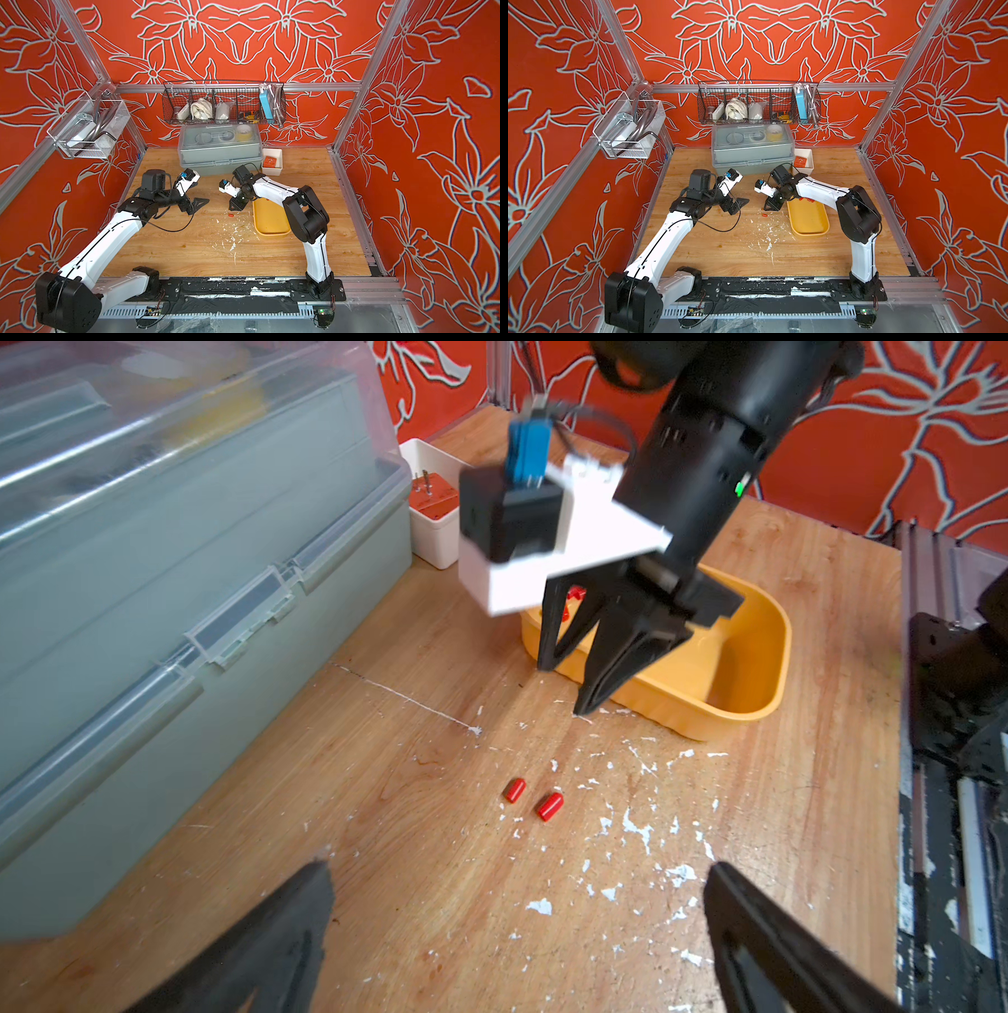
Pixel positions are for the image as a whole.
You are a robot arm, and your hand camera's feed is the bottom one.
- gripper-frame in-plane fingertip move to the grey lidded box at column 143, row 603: Left 218 mm, up 18 mm
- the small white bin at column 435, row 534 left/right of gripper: Left
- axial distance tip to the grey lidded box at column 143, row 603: 151 mm
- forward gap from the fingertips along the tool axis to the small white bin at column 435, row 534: 365 mm
